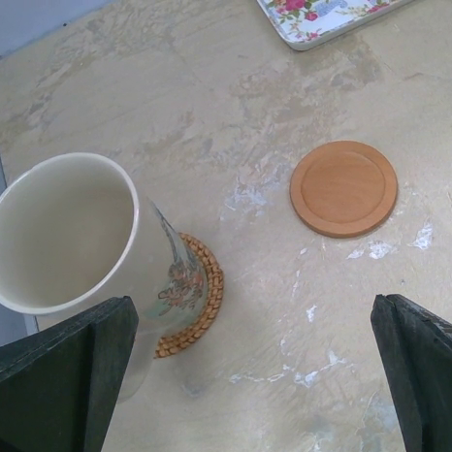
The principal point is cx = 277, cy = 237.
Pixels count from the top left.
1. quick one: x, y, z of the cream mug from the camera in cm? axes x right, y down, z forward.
(-13.6, 0.7, 28.9)
